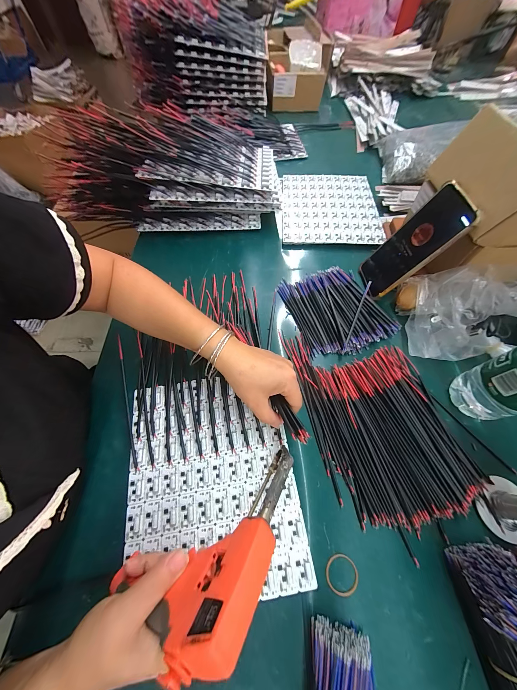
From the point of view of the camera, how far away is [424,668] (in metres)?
0.220

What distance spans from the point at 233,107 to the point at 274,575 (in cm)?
102.5

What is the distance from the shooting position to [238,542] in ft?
0.630

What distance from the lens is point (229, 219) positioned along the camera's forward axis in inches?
18.90

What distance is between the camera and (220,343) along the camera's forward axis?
270 mm

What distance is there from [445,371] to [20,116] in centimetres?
244.4

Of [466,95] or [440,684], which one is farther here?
[466,95]

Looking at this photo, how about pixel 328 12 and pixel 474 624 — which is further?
pixel 328 12

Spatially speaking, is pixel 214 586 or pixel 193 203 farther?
pixel 193 203

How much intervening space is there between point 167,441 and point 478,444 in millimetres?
401

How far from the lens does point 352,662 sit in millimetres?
197

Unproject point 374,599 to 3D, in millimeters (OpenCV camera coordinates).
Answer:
(117, 257, 243)

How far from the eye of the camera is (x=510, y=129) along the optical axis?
0.890ft

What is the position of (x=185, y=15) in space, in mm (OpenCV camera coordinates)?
(-177, -797, 580)

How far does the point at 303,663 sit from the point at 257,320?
0.375m

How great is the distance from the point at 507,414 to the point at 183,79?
3.367 feet

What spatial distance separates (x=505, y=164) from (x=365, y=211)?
24.5 cm

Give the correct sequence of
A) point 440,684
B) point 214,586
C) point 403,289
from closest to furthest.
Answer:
1. point 214,586
2. point 440,684
3. point 403,289

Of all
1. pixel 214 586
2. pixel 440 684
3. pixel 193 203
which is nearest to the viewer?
pixel 214 586

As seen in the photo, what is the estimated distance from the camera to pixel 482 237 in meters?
0.293

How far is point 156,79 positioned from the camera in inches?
26.16

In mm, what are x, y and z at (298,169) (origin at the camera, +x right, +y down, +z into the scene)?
(105, -461, 629)

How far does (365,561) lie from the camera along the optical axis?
257 mm
